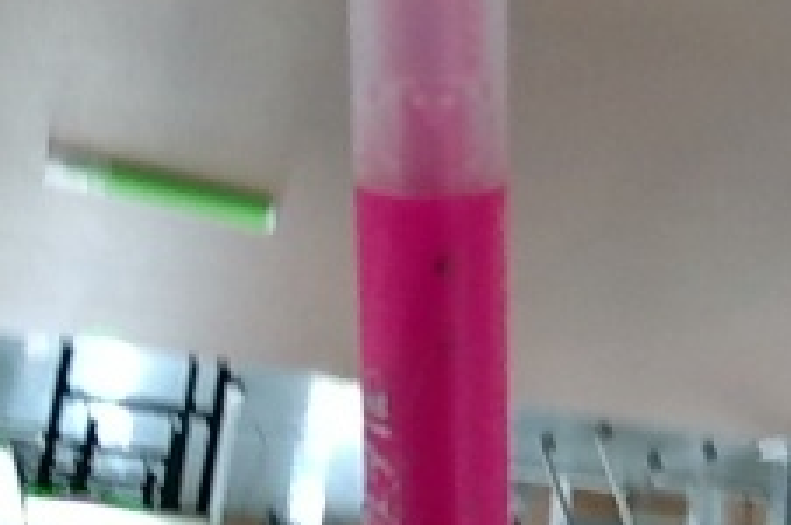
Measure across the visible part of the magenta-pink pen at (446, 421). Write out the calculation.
True size ≈ 1.5 cm
Endpoints: (365, 421), (505, 421)
Apparent size = 505 - 365 = 140 px
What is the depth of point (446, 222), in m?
0.133
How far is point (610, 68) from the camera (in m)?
0.585
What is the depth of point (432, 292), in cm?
13.4
